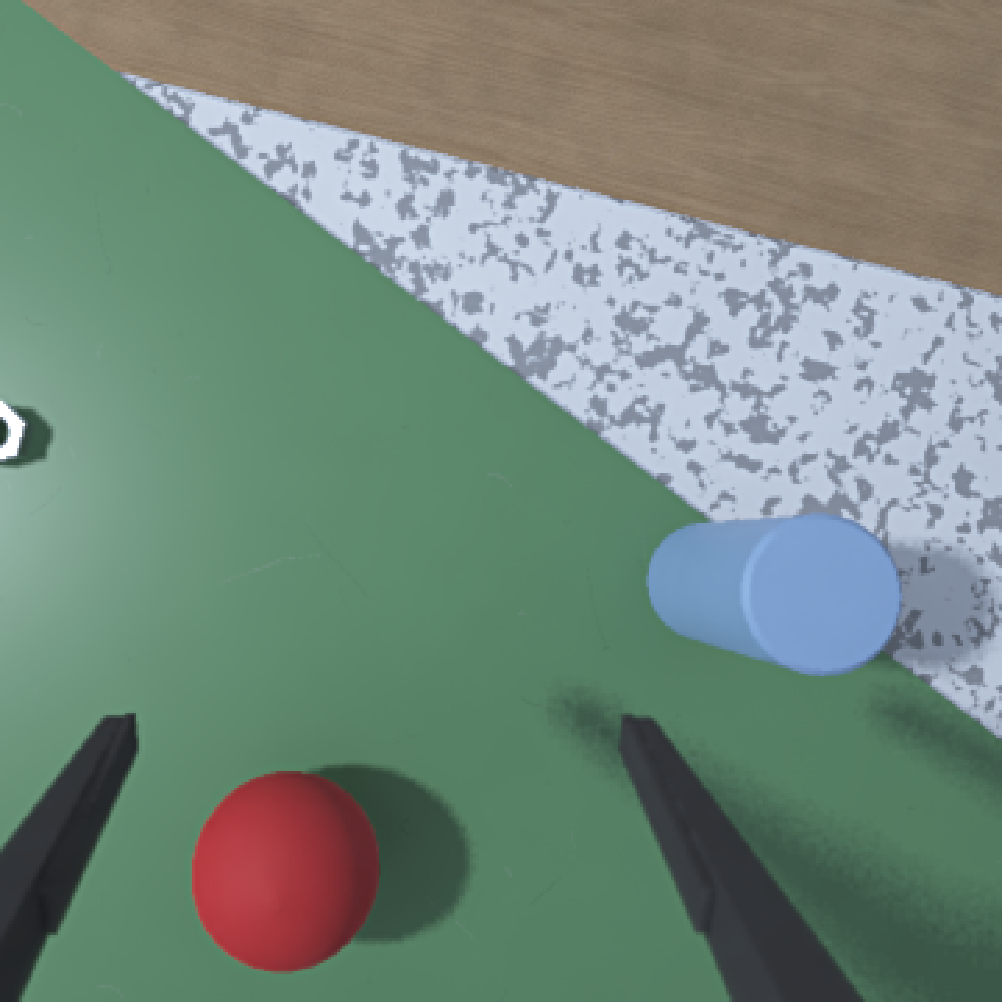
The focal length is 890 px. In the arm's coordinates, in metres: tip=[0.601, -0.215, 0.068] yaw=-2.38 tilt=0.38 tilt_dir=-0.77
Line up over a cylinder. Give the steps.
Cylinder: pixel (780, 591)
Where the gripper would land: (386, 650)
Offset right in the image: about 0.069 m
Offset up in the image: about 0.017 m
Image right, in the arm's axes = (cos(yaw), sin(yaw)) = (cos(-2.38), sin(-2.38)) = (-0.724, -0.690)
Image up, in the arm's axes = (-sin(yaw), cos(yaw)) = (0.690, -0.724)
Move = offset right * image right + offset up * image up = 0.069 * (-0.724, -0.690) + 0.017 * (0.690, -0.724) = (-0.038, -0.060) m
New position = tip + move = (0.601, -0.215) + (-0.038, -0.060) = (0.563, -0.275) m
Distance to move = sqrt((-0.038)^2 + (-0.060)^2) = 0.071 m
Already lined up (within 0.02 m)? 0.071 >= 0.02, so no
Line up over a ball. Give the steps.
Ball: pixel (285, 872)
Where the gripper would land: (386, 650)
Offset right in the image: about -0.020 m
Offset up in the image: about -0.038 m
Image right, in the arm's axes = (cos(yaw), sin(yaw)) = (cos(-2.38), sin(-2.38)) = (-0.724, -0.690)
Image up, in the arm's axes = (-sin(yaw), cos(yaw)) = (0.690, -0.724)
Move = offset right * image right + offset up * image up = -0.020 * (-0.724, -0.690) + (-0.038) * (0.690, -0.724) = (-0.012, 0.041) m
New position = tip + move = (0.601, -0.215) + (-0.012, 0.041) = (0.589, -0.174) m
Distance to move = sqrt((-0.012)^2 + 0.041^2) = 0.043 m
Already lined up (within 0.02 m)? 0.043 >= 0.02, so no
